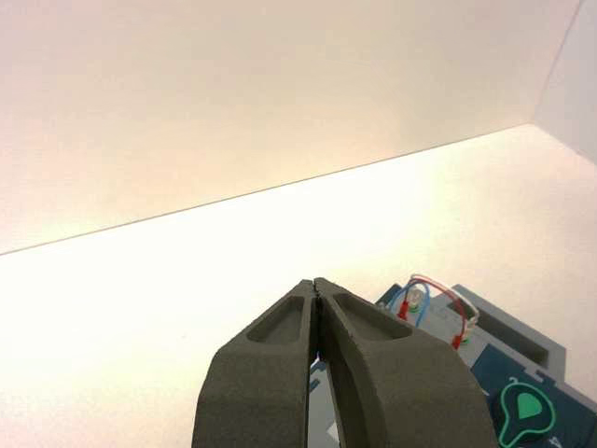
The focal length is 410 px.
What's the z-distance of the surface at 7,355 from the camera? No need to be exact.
48 cm.
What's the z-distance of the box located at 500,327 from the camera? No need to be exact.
42 cm.
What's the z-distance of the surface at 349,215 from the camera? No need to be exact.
66 cm.
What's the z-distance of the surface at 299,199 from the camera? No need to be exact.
69 cm.
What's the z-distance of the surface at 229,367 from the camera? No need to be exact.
6 cm.
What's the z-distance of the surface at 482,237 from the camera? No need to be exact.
63 cm.
